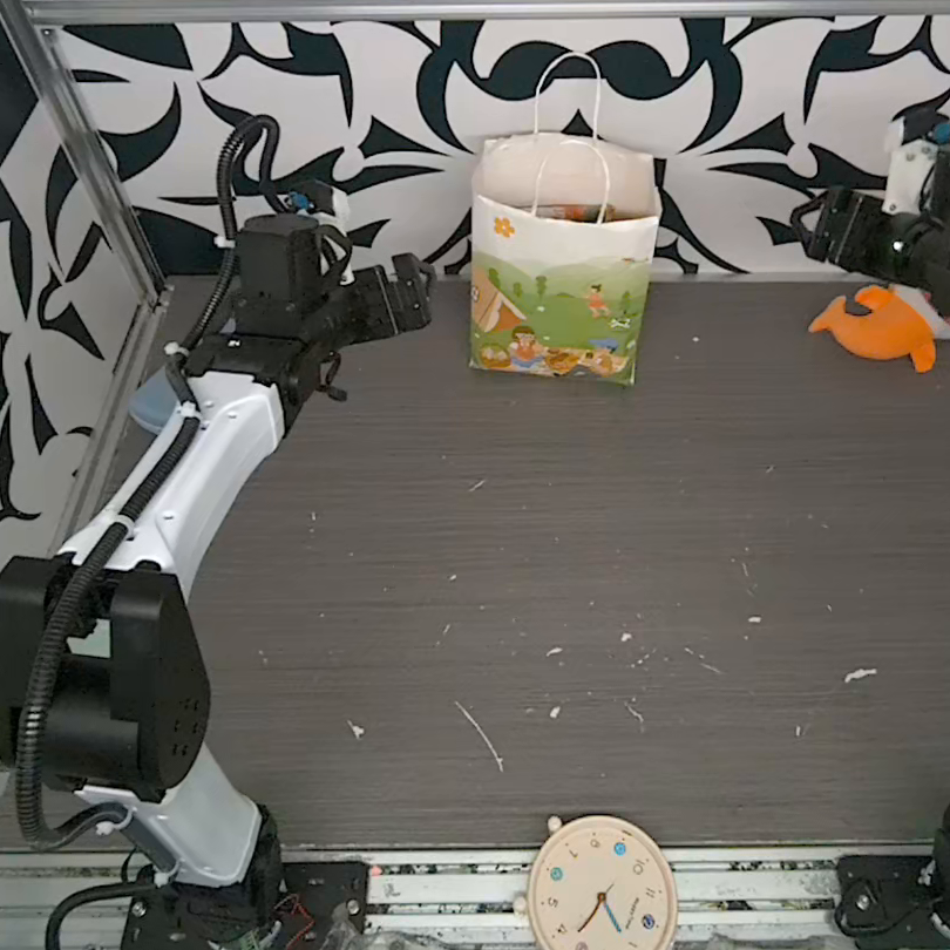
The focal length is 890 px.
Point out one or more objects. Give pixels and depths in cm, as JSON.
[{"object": "round wooden clock", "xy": [599, 875], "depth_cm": 75.0}]
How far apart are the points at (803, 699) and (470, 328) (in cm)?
54.4
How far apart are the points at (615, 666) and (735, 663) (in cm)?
12.1
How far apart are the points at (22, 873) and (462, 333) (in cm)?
68.3
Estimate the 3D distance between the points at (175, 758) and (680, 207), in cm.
91.3
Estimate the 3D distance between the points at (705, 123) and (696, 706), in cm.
67.7
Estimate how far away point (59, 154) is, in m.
1.072
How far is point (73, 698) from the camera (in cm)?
46.1
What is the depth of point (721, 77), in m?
1.048
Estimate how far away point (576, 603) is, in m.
0.937
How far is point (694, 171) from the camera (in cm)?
115.3
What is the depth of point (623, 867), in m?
0.752
